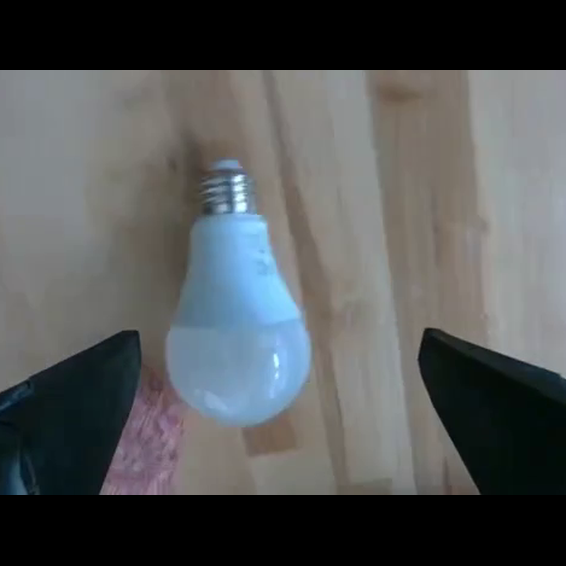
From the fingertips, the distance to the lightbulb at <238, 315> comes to 3.9 cm.
